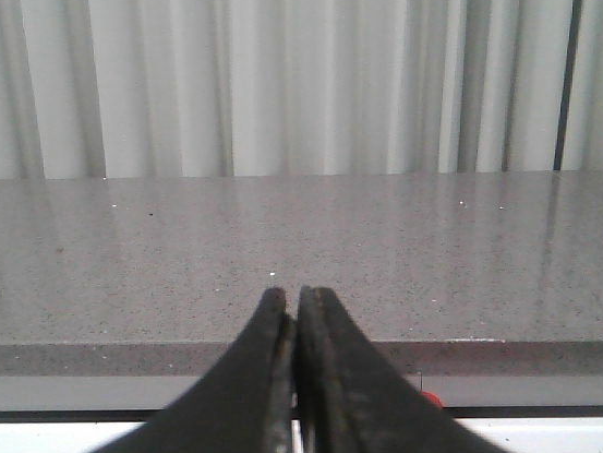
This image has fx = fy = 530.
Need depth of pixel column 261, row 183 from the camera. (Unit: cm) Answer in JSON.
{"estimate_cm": 109.3}
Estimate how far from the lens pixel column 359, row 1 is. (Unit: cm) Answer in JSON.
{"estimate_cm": 104.8}
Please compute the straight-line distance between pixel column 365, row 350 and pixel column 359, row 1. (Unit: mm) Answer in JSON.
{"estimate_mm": 1069}
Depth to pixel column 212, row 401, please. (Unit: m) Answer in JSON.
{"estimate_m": 0.074}
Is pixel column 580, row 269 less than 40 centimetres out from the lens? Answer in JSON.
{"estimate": false}
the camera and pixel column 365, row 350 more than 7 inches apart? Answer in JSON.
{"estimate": false}
